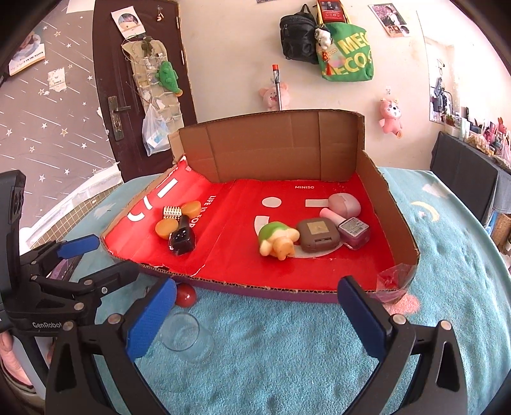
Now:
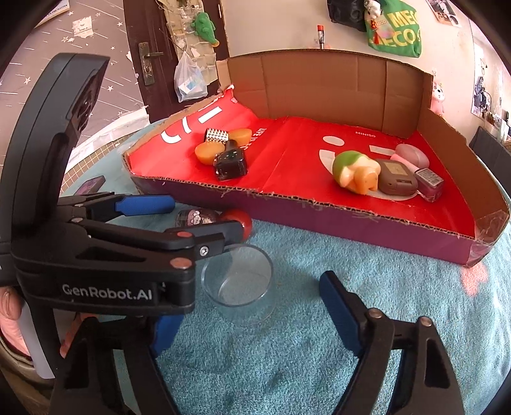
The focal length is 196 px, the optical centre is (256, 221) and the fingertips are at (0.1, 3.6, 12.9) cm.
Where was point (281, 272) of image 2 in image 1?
[216, 327]
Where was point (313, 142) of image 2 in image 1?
[252, 208]
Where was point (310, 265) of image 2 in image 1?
[236, 321]
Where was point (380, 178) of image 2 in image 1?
[300, 242]
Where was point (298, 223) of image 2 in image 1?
[226, 291]
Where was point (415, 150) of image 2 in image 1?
[345, 199]
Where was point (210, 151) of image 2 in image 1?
[166, 229]
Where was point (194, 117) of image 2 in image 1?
[153, 194]
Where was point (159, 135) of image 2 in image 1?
[126, 217]
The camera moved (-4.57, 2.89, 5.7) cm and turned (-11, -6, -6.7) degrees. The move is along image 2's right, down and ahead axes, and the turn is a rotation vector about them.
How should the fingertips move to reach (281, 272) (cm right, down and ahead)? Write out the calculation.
In image 1: (216, 327)
Lens distortion: too large to triangulate
Estimated depth ≈ 12.6 cm
Right of the camera ≈ 1.7 cm
Down from the camera ≈ 3.4 cm
Offset = (right, down, depth) - fingertips = (1.7, 3.4, 12.6) - (0.1, 3.6, 12.9) = (1.6, -0.2, -0.3) cm
Between the fingers? yes
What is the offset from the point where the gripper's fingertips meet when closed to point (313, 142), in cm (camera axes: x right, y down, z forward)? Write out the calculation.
In image 1: (252, 208)
Lens distortion: too large to triangulate
Estimated depth ≈ 24.2 cm
Right of the camera ≈ 7.7 cm
Down from the camera ≈ -10.7 cm
Offset = (right, down, depth) - fingertips = (7.7, -10.7, 24.2) - (0.1, 3.6, 12.9) = (7.6, -14.3, 11.3) cm
Between the fingers? no
